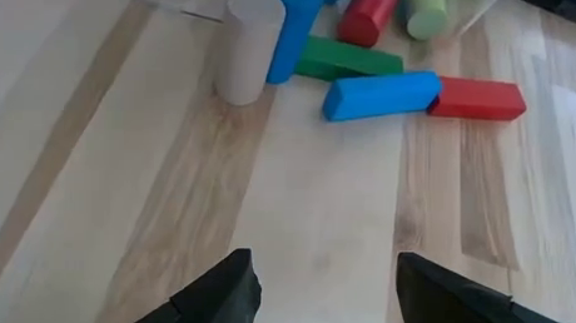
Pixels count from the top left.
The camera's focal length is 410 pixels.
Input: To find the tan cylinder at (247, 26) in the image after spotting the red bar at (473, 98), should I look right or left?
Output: left
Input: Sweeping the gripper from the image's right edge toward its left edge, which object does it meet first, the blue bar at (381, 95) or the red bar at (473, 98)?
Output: the red bar
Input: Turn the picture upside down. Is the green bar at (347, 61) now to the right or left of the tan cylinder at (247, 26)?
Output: left
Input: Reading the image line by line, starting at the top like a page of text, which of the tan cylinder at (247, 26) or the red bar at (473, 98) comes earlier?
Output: the tan cylinder
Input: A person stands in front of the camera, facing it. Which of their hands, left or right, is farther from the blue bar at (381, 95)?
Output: right
